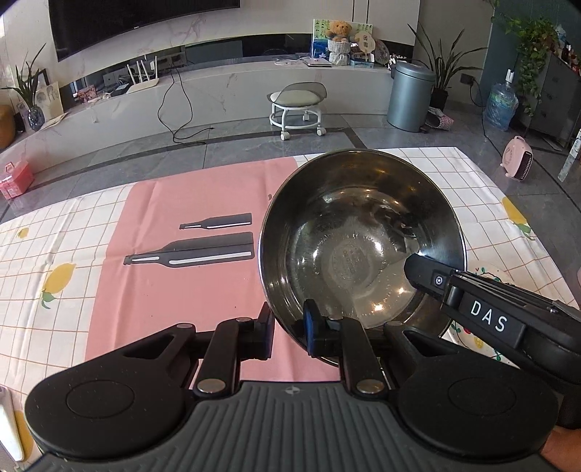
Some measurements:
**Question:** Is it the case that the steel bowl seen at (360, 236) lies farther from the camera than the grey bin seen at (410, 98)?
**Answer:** No.

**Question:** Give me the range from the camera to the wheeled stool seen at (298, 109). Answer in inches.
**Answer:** Maybe 48.9 in.

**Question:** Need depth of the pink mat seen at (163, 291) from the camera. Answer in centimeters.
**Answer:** 29.4 cm or so.

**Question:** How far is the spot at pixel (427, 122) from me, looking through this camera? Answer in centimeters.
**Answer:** Maybe 148.5 cm.

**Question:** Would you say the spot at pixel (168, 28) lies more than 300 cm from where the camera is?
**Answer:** No.

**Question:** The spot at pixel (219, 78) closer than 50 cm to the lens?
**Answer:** No.

